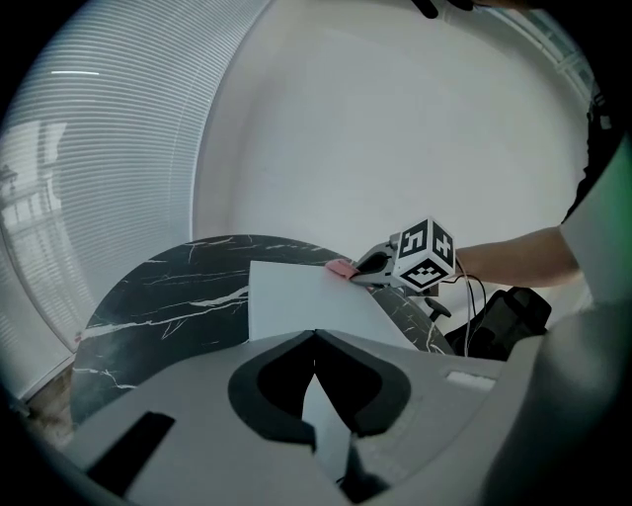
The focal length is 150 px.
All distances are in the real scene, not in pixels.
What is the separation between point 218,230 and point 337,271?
1.131 metres

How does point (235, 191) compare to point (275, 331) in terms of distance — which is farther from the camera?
point (235, 191)

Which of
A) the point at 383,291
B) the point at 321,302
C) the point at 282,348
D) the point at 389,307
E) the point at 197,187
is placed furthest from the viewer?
the point at 197,187

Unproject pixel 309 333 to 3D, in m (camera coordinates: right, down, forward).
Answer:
(-0.004, 0.057, 0.100)

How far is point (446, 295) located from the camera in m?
0.742

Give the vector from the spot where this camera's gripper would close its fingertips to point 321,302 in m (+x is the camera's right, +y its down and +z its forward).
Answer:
(0.002, 0.028, 0.129)

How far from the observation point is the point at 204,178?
2.570 ft

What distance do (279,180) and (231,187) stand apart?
0.433 m

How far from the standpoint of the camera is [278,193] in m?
0.910

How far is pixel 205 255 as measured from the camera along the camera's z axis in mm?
327

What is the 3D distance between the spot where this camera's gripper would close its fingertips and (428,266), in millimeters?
153

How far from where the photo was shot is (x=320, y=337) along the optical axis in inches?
3.78

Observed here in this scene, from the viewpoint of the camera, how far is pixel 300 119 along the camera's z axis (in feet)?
2.339

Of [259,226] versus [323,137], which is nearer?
[323,137]

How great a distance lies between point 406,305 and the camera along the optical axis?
1.396ft

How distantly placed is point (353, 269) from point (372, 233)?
0.571 metres

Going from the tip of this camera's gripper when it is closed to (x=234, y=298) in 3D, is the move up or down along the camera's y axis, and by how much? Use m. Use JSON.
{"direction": "down", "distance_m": 0.031}

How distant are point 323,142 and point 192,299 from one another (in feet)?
3.018

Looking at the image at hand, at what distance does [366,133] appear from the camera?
2.117ft

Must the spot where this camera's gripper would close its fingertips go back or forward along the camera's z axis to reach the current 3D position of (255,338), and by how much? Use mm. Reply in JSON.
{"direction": "forward", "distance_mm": 41}

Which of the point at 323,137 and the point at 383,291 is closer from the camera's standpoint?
the point at 383,291

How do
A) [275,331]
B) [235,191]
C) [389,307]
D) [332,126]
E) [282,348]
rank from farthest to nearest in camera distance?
[235,191] → [332,126] → [389,307] → [275,331] → [282,348]

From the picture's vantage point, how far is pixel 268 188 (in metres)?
0.922

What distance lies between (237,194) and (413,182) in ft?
3.801

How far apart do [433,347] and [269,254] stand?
0.525 meters

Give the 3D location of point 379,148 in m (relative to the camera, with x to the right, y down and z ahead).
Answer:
(0.339, -0.555, 0.653)

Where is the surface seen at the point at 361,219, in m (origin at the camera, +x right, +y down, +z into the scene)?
(0.261, -0.192, 0.802)
